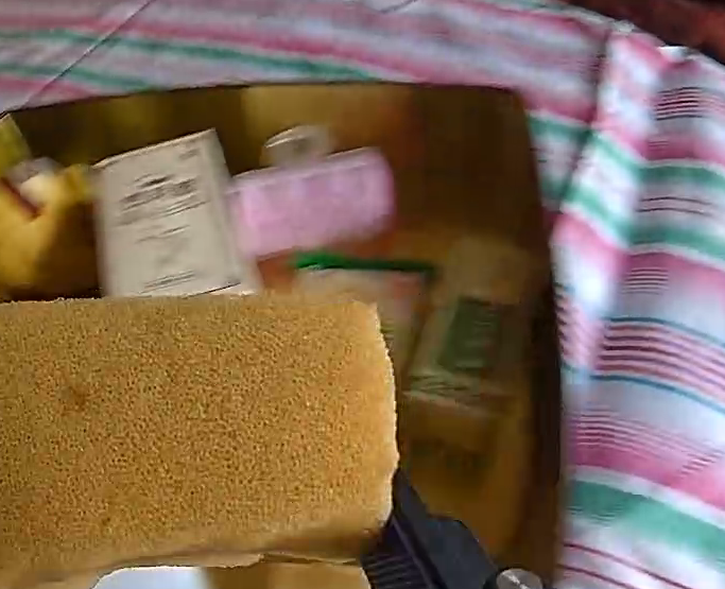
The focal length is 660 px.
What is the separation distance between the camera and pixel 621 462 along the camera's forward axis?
22.4cm

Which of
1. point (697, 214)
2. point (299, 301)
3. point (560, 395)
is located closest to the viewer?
point (299, 301)

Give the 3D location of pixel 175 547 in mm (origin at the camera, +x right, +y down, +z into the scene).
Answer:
(-25, 37, 87)

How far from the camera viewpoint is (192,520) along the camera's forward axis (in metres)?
0.089

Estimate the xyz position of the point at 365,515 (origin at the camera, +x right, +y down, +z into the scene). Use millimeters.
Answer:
(2, 33, 96)

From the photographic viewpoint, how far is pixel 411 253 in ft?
0.930

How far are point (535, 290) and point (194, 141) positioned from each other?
15.2 cm

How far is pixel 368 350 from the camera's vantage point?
10.8 centimetres

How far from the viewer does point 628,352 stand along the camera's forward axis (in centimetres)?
25.7

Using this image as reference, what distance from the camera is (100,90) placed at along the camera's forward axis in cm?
39.6

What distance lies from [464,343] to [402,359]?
0.022 m

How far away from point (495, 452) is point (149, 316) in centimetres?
15.9

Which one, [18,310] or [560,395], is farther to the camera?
[560,395]

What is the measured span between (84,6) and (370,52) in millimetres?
274

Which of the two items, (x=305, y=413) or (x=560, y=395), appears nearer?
(x=305, y=413)

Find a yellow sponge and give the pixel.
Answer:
(164,428)

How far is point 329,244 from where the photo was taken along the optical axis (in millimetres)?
272

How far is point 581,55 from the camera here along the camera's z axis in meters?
0.372
